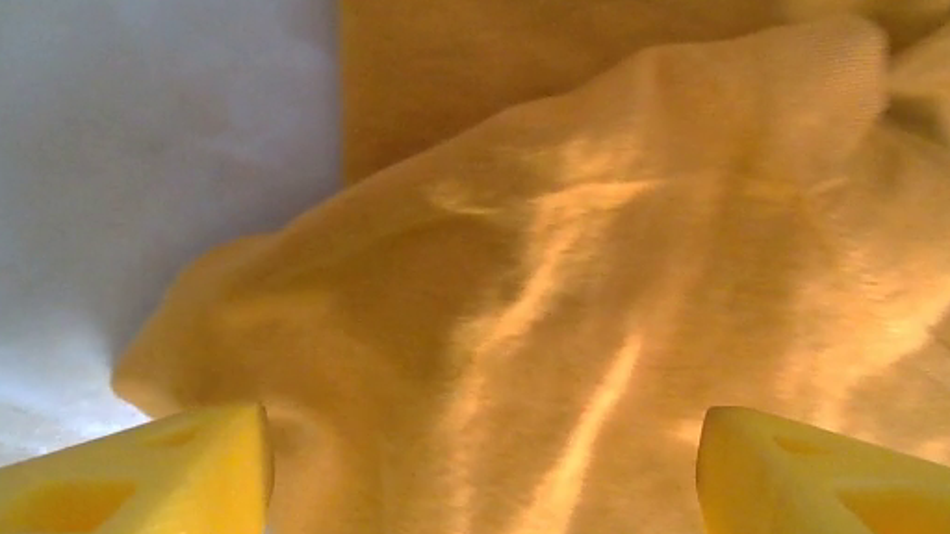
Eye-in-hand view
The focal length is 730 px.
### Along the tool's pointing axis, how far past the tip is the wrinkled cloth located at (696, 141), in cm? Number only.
3.5

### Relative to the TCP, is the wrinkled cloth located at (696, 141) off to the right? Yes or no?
Yes

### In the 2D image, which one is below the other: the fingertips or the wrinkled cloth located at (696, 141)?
The fingertips

